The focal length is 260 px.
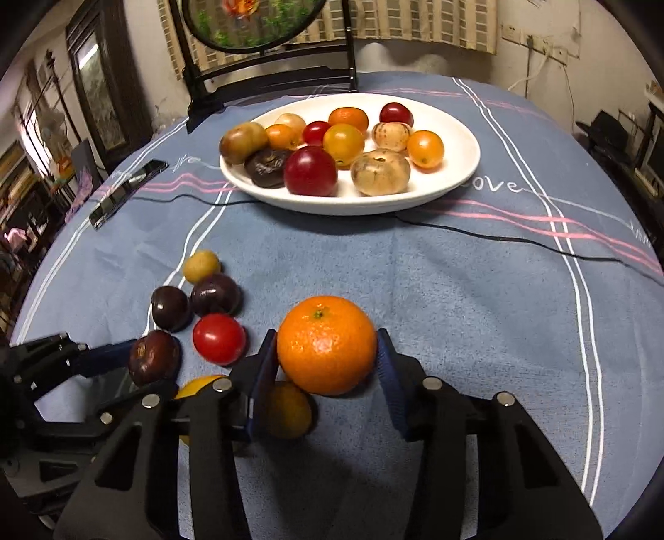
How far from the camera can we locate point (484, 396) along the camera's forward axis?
100 millimetres

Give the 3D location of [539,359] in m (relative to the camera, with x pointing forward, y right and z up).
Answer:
(0.103, 0.121, -0.051)

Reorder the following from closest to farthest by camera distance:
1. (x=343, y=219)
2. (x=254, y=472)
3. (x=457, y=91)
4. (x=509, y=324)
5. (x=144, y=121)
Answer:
(x=254, y=472), (x=509, y=324), (x=343, y=219), (x=457, y=91), (x=144, y=121)

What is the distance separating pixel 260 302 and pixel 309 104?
28.0 centimetres

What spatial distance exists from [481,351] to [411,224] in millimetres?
98

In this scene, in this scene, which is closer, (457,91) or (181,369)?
(181,369)

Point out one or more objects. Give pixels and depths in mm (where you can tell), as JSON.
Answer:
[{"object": "dark wooden stand", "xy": [270, 79], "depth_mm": 395}, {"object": "black cable", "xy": [510, 239]}, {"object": "orange", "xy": [327, 345], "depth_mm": 96}, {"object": "small orange-yellow fruit", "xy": [289, 409], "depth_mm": 97}]

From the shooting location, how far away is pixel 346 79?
37.8cm

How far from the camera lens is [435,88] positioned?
1.192ft

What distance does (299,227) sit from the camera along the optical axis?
0.187 m

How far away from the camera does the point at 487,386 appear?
0.338 feet

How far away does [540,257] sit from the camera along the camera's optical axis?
13.8cm

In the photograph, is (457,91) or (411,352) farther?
(457,91)

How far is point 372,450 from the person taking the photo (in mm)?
96

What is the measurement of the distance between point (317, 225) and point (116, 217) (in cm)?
29.8

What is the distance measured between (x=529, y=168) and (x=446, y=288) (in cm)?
20.0

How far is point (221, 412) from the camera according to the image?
6.4 cm

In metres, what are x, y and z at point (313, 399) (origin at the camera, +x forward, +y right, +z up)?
(0.115, -0.007, -0.063)
